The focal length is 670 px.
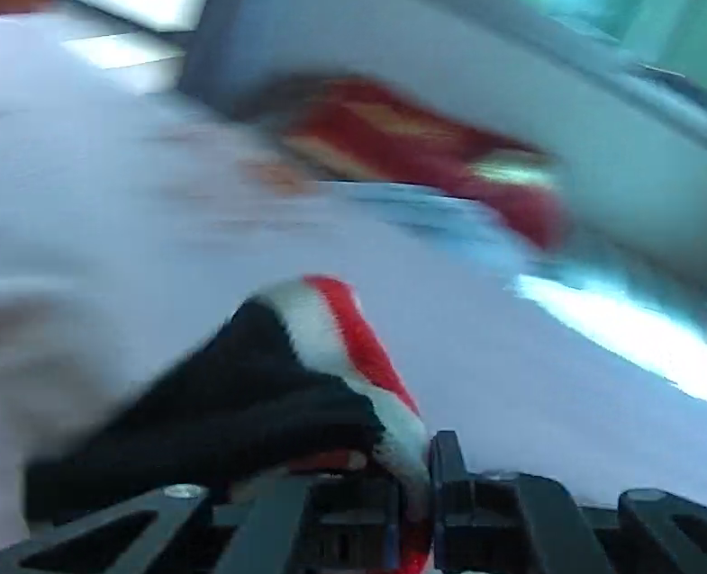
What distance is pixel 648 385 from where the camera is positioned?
1.644 feet

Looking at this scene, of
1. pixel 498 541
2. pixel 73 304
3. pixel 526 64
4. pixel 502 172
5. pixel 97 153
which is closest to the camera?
pixel 498 541

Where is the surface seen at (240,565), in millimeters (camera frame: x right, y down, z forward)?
(-14, 33, 74)

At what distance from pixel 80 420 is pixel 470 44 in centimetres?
166.3

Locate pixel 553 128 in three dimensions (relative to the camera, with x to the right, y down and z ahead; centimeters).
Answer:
(54.2, -43.8, 173.9)

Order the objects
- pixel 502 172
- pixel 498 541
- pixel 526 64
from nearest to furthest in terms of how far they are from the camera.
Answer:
pixel 498 541, pixel 502 172, pixel 526 64

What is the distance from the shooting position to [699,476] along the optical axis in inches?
16.38

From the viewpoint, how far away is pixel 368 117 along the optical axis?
1.452 m

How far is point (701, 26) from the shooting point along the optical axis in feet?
5.486

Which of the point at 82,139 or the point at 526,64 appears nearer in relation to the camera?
the point at 82,139

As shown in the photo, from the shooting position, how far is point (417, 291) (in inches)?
18.62

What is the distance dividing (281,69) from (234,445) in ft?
5.968

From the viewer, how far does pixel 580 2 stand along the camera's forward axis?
1.721m

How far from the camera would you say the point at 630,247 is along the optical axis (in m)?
1.788

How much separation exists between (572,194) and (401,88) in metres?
0.563

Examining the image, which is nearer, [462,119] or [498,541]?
[498,541]

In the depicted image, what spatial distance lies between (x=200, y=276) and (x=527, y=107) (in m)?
1.542

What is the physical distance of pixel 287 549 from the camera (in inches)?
3.10

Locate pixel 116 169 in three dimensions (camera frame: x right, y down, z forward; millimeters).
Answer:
(-162, -79, 431)

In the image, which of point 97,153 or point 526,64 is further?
point 526,64

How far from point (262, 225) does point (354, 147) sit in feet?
2.974

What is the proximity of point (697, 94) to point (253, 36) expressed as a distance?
1.304m

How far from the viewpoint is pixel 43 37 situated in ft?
1.759
